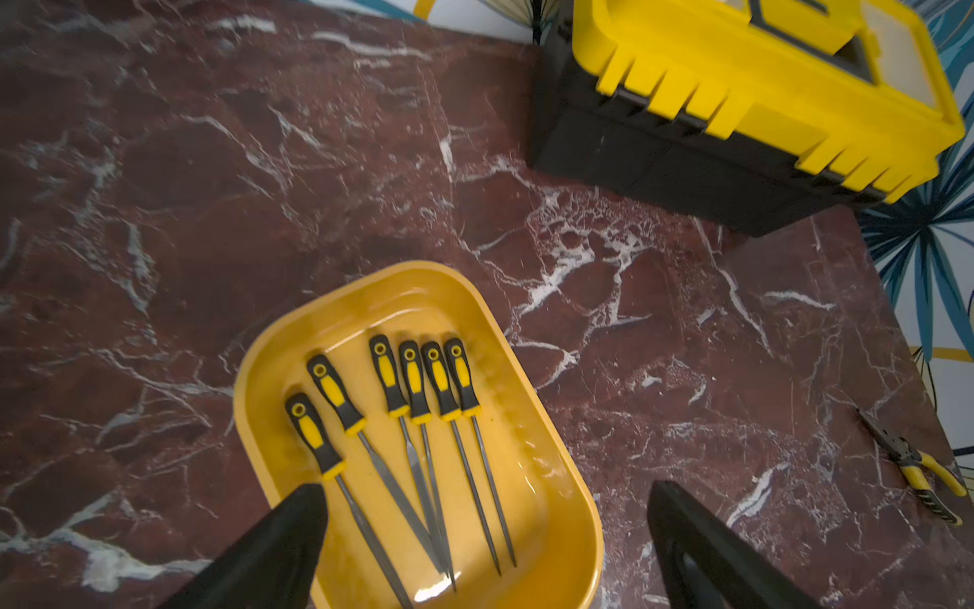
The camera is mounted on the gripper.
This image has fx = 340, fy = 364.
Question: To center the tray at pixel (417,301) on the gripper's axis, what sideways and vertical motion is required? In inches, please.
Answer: Shift 2.3 inches left and 1.6 inches down.

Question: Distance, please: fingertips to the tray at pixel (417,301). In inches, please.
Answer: Around 8.2 inches, I'd say.

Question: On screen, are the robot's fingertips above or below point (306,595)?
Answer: In the picture, the robot's fingertips are above point (306,595).

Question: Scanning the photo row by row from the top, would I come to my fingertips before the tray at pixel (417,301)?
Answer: No.

